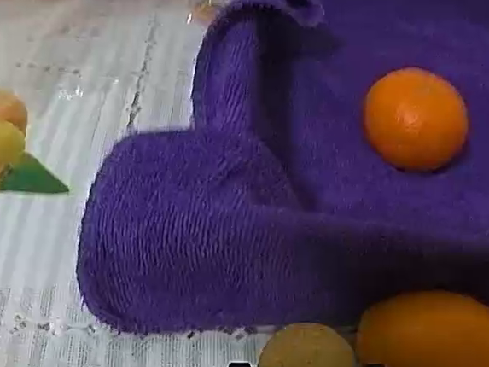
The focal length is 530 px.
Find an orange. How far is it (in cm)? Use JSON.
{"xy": [415, 110], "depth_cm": 17.9}
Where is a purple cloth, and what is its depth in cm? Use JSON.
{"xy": [263, 214], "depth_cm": 12.6}
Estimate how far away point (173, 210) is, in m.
0.12
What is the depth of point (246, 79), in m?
0.16
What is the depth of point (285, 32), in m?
0.21
